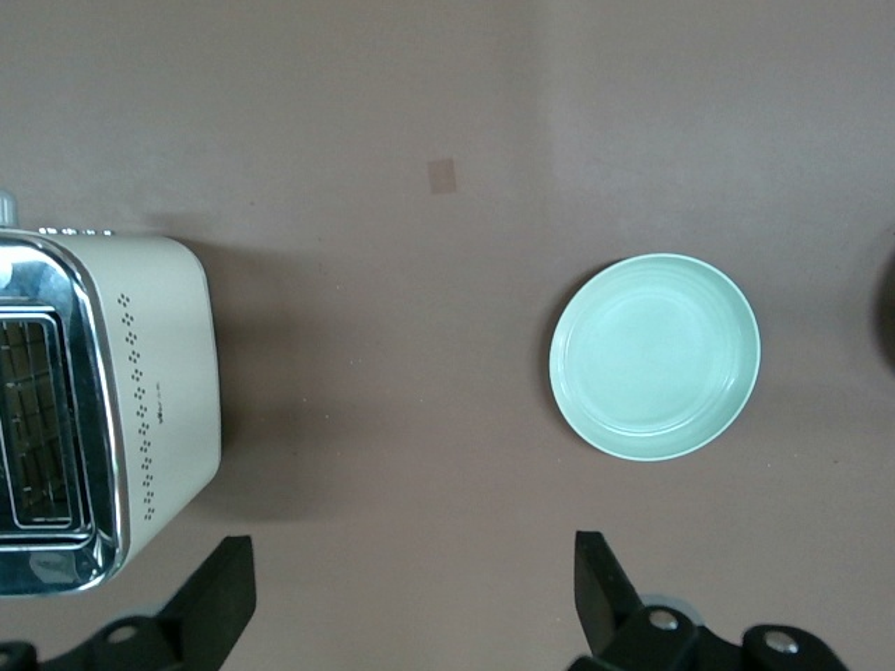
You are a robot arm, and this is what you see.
If this picture were projected onto a translucent screen, which side would the toaster be on for someone watching from behind it: left or right? Answer: Right.
Would shifting the gripper slightly leftward, as seen by the camera, bring it nearer to the toaster? Answer: Yes.
